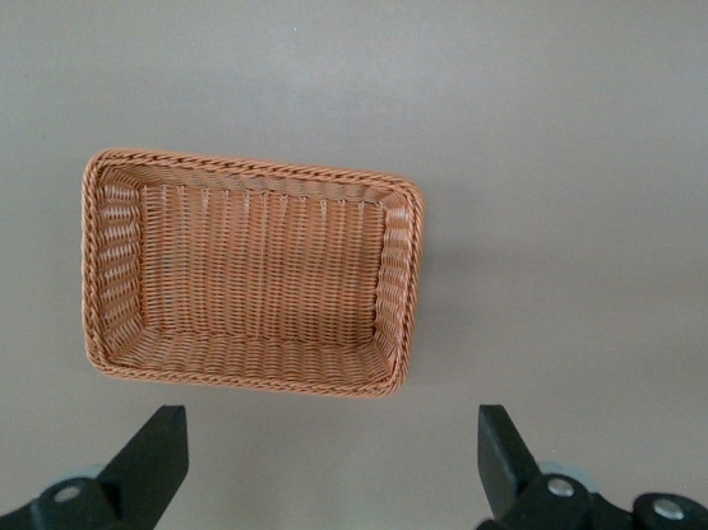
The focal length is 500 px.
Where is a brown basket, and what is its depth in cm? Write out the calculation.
Pixel: (249, 274)
Edge pixels: (83, 260), (416, 286)
Span in pixels = sqrt((416 - 83)**2 + (286 - 260)**2) = 334 px
Real span ~ 34.1 cm
Depth = focal length * real span / span in pixels = 500 * 34.1 / 334 = 51.0 cm
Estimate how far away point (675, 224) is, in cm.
57.5
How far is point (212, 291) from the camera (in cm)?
56.7
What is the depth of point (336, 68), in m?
0.532
